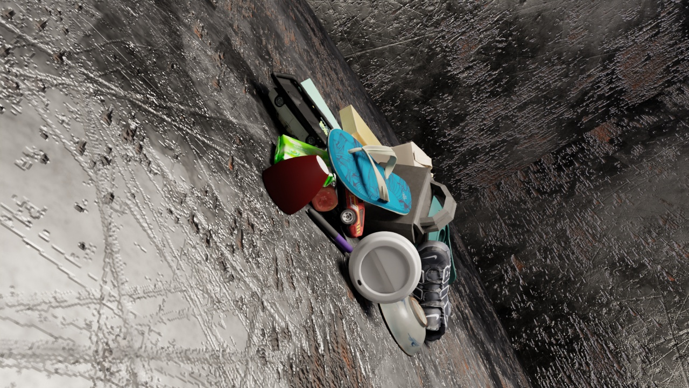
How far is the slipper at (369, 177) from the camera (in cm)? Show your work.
Edges: (330, 130), (408, 213)
True span across the line of sight ~ 22.4 cm
Span in the image = sqrt((408 - 330)**2 + (213 - 130)**2) = 114 px
Focal length ~ 490 px
Depth = focal length * true span / span in the image = 490 * 22.4 / 114 = 96.3 cm
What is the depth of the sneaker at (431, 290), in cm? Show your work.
Edges: (432, 240), (431, 341)
True span across the line of sight ~ 22.9 cm
Span in the image = sqrt((432 - 431)**2 + (341 - 240)**2) = 101 px
Depth = focal length * true span / span in the image = 490 * 22.9 / 101 = 111.1 cm
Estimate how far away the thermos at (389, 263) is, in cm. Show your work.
Edges: (348, 268), (421, 268)
True span across the line of sight ~ 14.5 cm
Span in the image = 421 - 348 = 73 px
Depth = focal length * true span / span in the image = 490 * 14.5 / 73 = 97.3 cm
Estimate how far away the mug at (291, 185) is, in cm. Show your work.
Edges: (270, 197), (325, 163)
True span across the line of sight ~ 10.8 cm
Span in the image = sqrt((325 - 270)**2 + (197 - 163)**2) = 65 px
Depth = focal length * true span / span in the image = 490 * 10.8 / 65 = 81.4 cm
